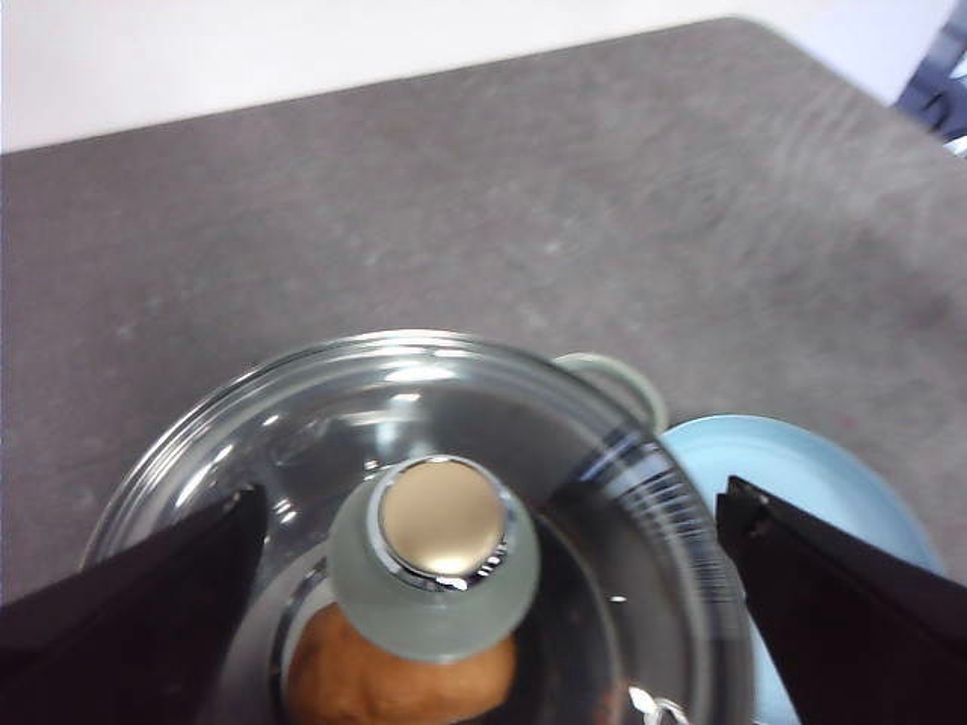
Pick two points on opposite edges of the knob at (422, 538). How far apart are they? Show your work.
Real span ≈ 6.5 cm
Edges: (388, 469), (479, 651)
Span in pixels = √((479 - 388)² + (651 - 469)²) = 203 px
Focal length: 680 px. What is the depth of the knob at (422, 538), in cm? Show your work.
Distance = focal length · real span / span in pixels = 680 · 6.5 / 203 = 21.8 cm
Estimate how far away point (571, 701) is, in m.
0.309
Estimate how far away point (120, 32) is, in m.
0.546
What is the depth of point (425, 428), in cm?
32.8
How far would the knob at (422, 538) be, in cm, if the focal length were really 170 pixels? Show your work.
Distance = focal length · real span / span in pixels = 170 · 6.5 / 203 = 5.4 cm
